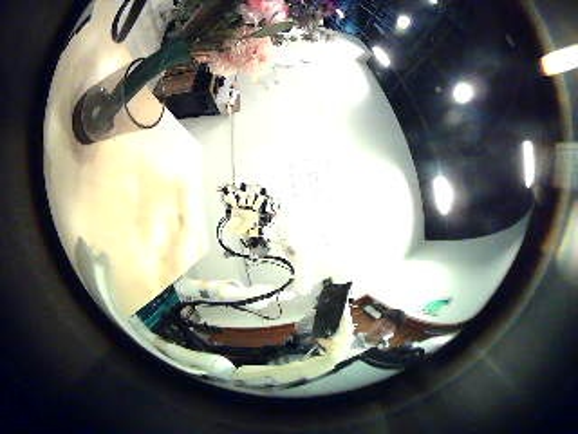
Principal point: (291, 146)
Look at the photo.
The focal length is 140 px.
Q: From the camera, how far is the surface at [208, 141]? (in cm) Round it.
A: 141 centimetres
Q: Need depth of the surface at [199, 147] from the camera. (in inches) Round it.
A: 35 inches
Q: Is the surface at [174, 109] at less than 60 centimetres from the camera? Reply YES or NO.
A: NO
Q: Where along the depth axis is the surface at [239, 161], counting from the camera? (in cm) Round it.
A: 141 centimetres
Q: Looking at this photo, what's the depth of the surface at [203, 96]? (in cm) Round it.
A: 125 centimetres
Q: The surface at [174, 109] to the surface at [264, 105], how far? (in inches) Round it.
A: 45 inches
